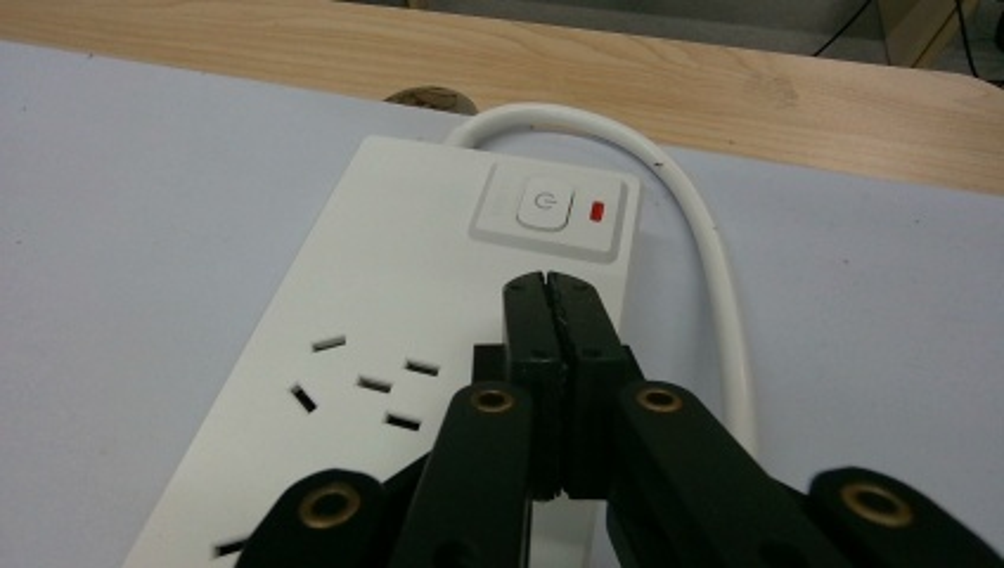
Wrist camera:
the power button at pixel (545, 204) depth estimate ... 13.7 centimetres.
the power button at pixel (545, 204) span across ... 1.3 centimetres.
